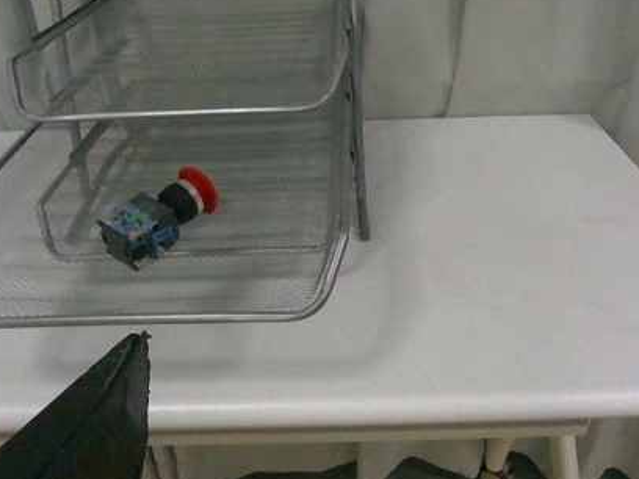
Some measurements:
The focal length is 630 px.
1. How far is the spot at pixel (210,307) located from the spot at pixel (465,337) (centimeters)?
My estimate is 19.9 centimetres.
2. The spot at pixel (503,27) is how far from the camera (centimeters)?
Around 70.6 centimetres.
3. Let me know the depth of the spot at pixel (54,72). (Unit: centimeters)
63.9 centimetres, roughly.
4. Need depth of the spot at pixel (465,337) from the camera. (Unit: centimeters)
Around 46.9 centimetres.
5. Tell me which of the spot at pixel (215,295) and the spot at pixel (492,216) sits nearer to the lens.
Closer: the spot at pixel (215,295)
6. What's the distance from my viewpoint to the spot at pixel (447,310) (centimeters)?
I'd estimate 49.2 centimetres.
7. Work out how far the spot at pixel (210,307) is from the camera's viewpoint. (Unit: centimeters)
About 50.2 centimetres.
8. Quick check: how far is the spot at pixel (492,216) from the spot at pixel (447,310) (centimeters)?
Looks like 14.6 centimetres.
